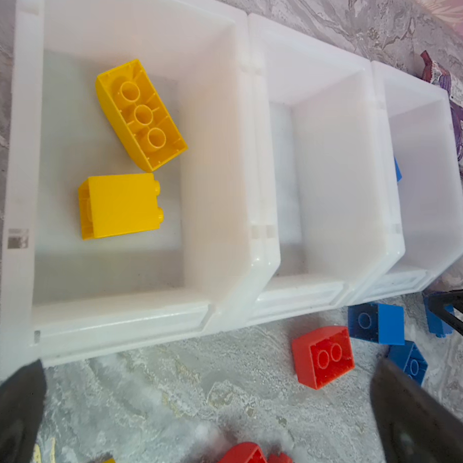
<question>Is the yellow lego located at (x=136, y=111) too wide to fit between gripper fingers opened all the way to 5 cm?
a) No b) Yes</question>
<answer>a</answer>
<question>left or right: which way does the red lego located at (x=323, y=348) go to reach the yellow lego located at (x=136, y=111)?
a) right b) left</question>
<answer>b</answer>
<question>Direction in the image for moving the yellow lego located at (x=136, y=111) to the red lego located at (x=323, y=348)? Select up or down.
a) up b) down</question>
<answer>b</answer>
